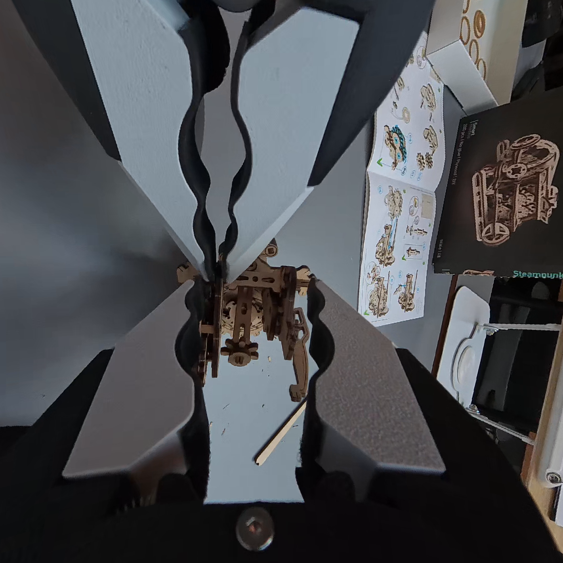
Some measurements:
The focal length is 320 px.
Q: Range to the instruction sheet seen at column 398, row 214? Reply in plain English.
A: From where the picture was taken, the instruction sheet seen at column 398, row 214 is about 13.9 inches away.
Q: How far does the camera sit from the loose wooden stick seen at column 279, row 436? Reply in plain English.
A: The depth of the loose wooden stick seen at column 279, row 436 is 10.1 inches.
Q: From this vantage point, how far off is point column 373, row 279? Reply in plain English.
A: Point column 373, row 279 appears at a camera distance of 13.3 inches.
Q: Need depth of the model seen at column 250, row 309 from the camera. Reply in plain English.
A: In this image, the depth of the model seen at column 250, row 309 is roughly 6.1 inches.
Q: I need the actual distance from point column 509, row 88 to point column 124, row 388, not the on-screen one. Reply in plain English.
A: The real-world distance between point column 509, row 88 and point column 124, row 388 is approximately 22.6 inches.
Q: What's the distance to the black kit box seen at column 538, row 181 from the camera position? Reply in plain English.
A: The black kit box seen at column 538, row 181 lies at roughly 14.2 inches from the camera.
